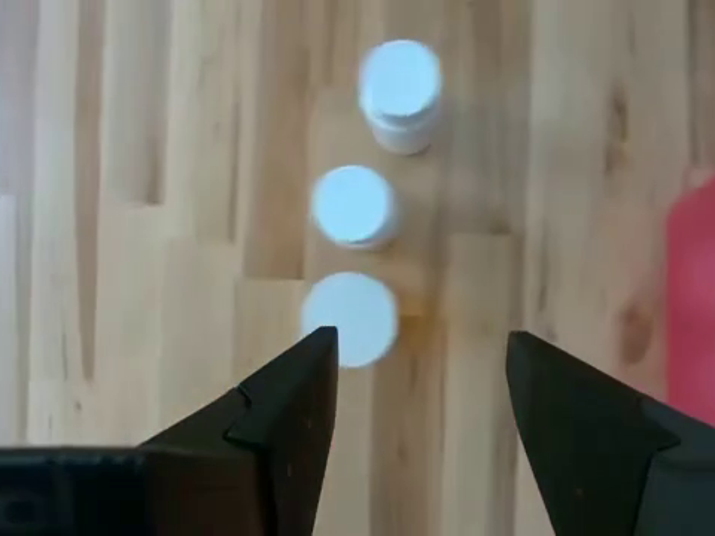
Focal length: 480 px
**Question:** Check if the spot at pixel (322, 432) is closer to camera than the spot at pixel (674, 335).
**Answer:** yes

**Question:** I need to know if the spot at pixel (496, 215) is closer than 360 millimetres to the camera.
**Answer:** yes

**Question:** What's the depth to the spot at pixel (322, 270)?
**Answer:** 297 millimetres

